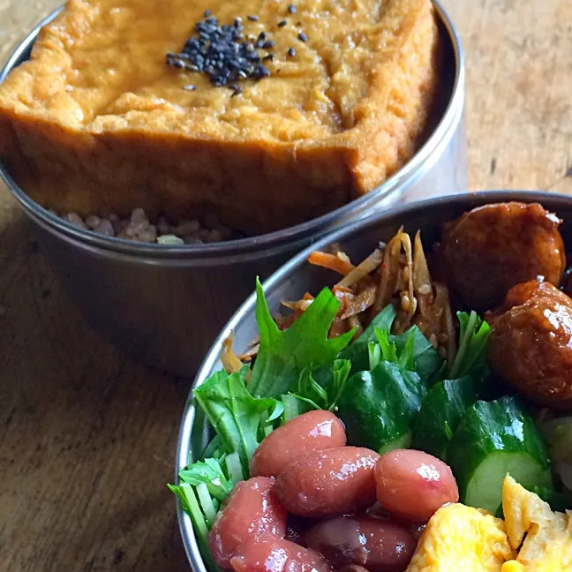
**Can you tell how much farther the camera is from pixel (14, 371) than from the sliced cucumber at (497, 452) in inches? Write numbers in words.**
three inches

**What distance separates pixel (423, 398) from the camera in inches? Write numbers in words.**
eleven inches

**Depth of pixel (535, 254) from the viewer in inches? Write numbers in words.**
eleven inches

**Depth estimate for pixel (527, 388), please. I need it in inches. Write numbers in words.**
eleven inches

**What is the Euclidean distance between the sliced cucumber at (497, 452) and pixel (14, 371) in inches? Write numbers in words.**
five inches

